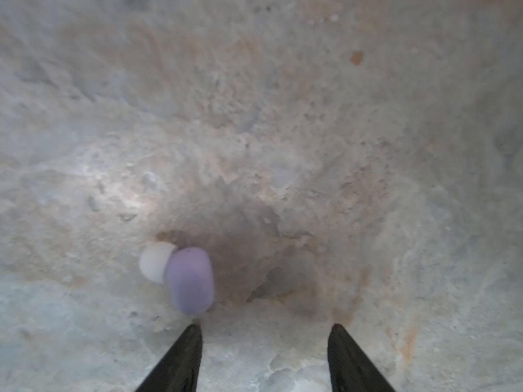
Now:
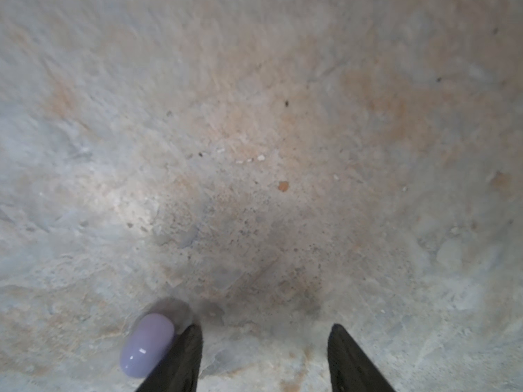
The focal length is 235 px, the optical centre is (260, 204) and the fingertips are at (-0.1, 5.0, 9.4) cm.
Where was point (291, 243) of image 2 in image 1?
[359, 134]
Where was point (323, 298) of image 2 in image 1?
[387, 207]
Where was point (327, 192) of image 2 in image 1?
[404, 69]
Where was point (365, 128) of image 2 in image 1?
out of view
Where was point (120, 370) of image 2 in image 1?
[163, 287]
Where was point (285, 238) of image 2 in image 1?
[352, 127]
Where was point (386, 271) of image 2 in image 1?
[457, 177]
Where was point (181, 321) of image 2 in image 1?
[233, 228]
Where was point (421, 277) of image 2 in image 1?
[493, 187]
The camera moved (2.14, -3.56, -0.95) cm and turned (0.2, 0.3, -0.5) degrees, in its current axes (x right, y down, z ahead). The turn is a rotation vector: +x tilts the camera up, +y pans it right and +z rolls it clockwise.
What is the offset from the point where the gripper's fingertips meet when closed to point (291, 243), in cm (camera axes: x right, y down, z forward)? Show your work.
Match in image 1: (359, 134)
Lens distortion: small
Corrected for the turn = (359, 134) rotated by (-0.2, -0.3, 0.5) degrees = (358, 136)
Shift in y = 136 - 243 = -107 px
Pixels from centre = 136 - 204 = -68 px
Depth = (focal length * move down - pixels from centre * move ahead) / shift = (235 * (-3.56) - (-68) * (-0.95)) / (-107) = (-836.6 - 64.6) / (-107) = -901.2 / (-107) = 8.4 cm
Right of the camera = (x - centre x) * depth / focal length = (291 - 260) * 8.4 / 235 = 1.1 cm
Down from the camera = (y - centre y) * depth / focal length = (243 - 204) * 8.4 / 235 = 1.4 cm
From the fingertips = (right, down, depth) - fingertips = (1.1, 1.4, 8.4) - (-0.1, 5.0, 9.4) = (1.2, -3.6, -1.0) cm
Is that point where the fingertips would close? no
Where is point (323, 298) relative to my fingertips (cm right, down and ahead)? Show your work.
Match in image 1: (387, 207)
Lens distortion: small
Corrected for the turn = (387, 207) rotated by (-0.2, -0.3, 0.5) degrees = (385, 209)
Shift in y = 209 - 298 = -89 px
Pixels from centre = 209 - 204 = 5 px
Depth = (focal length * move down - pixels from centre * move ahead) / shift = (235 * (-3.56) - 5 * (-0.95)) / (-89) = (-836.6 - (-4.75)) / (-89) = -831.85 / (-89) = 9.3 cm
Right of the camera ~ 2.5 cm
Down from the camera ~ 3.5 cm
From the fingertips = (right, down, depth) - fingertips = (2.5, 3.5, 9.3) - (-0.1, 5.0, 9.4) = (2.6, -1.5, -0.1) cm
Is that point where the fingertips would close? maybe
